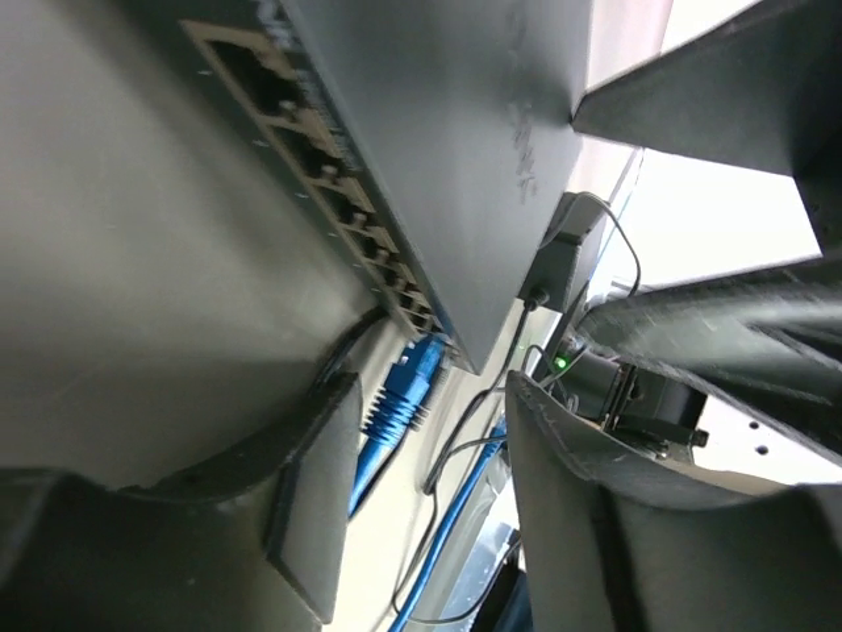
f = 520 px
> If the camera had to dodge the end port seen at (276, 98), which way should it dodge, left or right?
Right.
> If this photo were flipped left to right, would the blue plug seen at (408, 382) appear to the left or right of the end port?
Left.
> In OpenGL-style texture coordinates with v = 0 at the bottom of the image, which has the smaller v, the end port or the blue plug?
The blue plug.
